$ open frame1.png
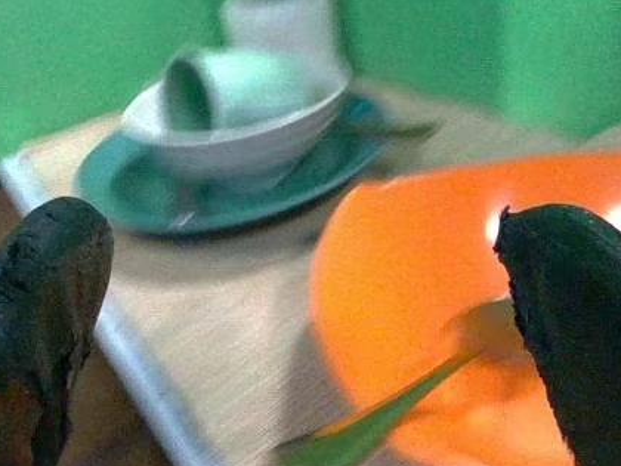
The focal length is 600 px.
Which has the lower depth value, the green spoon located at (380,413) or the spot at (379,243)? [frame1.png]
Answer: green spoon located at (380,413)
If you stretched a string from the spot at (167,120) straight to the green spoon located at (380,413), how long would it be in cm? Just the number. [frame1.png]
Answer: 27.3
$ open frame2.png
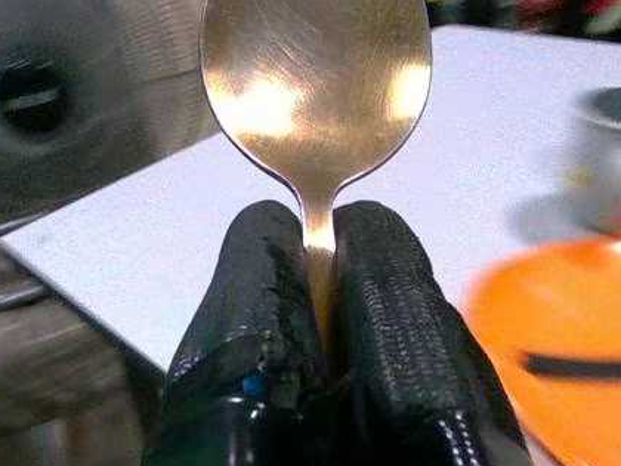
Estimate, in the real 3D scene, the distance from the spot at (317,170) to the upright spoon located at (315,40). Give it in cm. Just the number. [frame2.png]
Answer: 2.5
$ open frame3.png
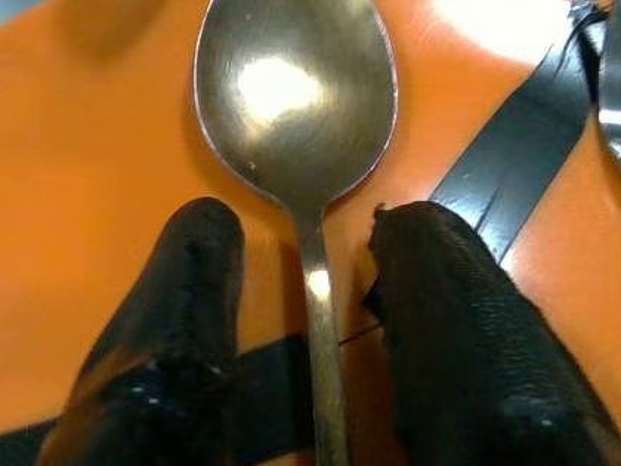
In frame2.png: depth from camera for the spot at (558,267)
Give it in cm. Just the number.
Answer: 34.3
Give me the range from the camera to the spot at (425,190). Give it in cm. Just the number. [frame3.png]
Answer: 11.3
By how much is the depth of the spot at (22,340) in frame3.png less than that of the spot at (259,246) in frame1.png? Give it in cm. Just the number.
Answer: 24.4
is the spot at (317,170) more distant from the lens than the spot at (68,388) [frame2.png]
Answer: No
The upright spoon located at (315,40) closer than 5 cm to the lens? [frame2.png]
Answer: No
